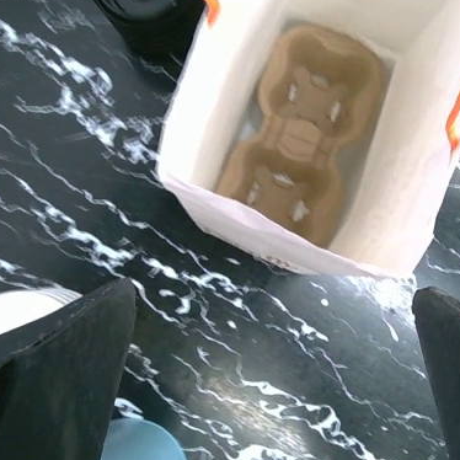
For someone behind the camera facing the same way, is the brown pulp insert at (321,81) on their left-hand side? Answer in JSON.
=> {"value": "no"}
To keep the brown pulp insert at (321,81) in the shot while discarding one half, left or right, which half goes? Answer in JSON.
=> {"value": "left"}
